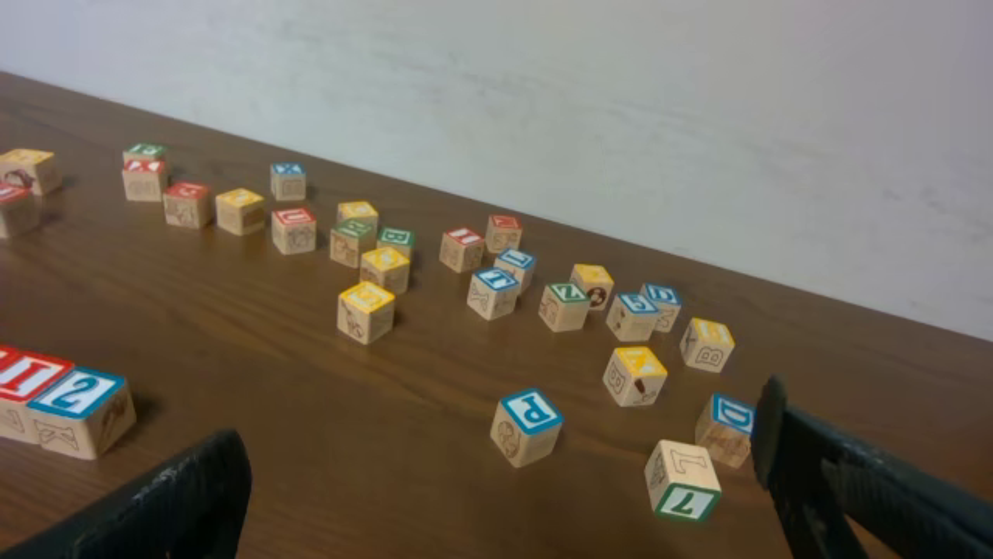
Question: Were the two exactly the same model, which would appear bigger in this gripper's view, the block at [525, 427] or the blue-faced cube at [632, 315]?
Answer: the block

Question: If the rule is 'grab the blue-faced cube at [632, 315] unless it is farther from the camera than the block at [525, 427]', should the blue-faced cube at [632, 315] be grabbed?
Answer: no

